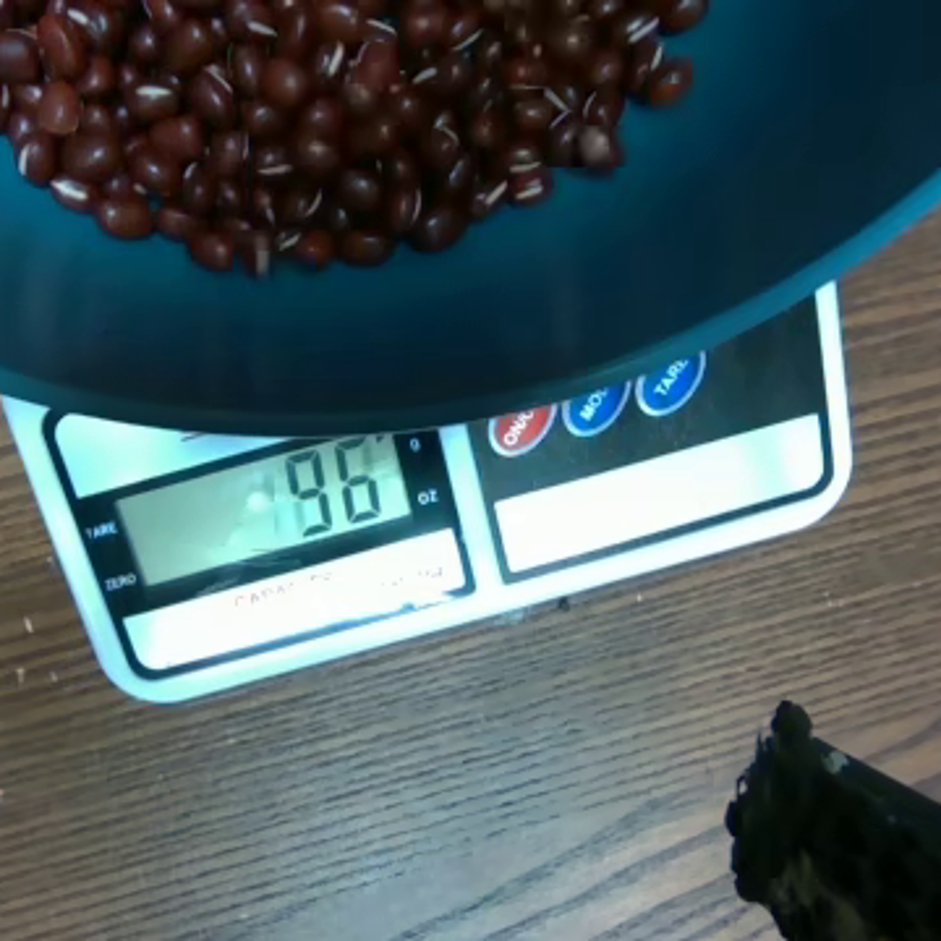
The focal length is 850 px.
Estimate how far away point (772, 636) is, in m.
0.187
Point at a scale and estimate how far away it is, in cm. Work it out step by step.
Location: (267, 552)
Endpoints: (58, 555), (847, 445)
Span in pixels = √((847 − 58)² + (555 − 445)²) = 797 px
Actual span ≈ 15.3 cm
Distance from the camera = focal length × actual span ÷ span in pixels = 850 × 15.3 ÷ 797 = 16.3 cm
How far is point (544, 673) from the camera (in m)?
0.185
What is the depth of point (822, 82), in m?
0.099
